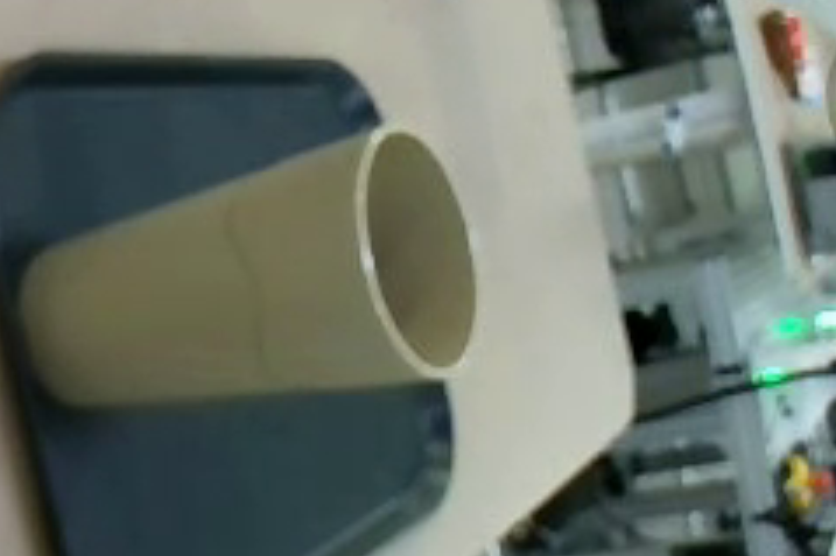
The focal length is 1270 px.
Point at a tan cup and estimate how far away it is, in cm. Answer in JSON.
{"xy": [316, 271], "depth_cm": 39.2}
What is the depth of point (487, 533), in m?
0.796
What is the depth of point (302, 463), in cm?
62.3
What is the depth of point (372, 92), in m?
0.775
